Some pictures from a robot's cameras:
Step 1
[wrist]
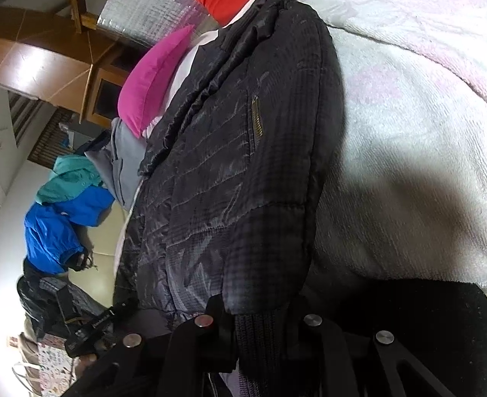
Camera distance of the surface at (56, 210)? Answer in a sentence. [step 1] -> The camera is separated from the surface at (56, 210) by 72.7 cm.
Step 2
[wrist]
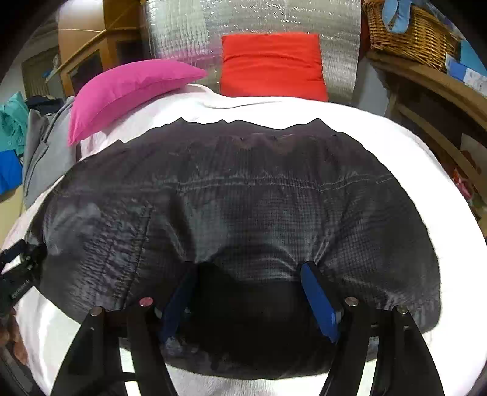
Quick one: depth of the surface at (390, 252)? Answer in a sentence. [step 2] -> The surface at (390, 252) appears at a camera distance of 10.8 cm.
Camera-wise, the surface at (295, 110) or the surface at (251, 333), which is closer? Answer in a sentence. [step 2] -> Looking at the surface at (295, 110) and the surface at (251, 333), what sits nearer the lens is the surface at (251, 333).
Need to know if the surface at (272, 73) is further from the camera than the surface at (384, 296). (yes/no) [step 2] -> yes
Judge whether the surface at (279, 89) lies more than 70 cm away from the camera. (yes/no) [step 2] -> no
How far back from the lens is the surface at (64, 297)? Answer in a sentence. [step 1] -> The depth at the surface at (64, 297) is 27.2 cm.
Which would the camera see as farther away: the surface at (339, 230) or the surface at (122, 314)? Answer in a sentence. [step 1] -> Of the surface at (339, 230) and the surface at (122, 314), the one sitting further away is the surface at (122, 314).
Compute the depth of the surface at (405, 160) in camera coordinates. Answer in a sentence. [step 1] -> The depth of the surface at (405, 160) is 9.0 cm.
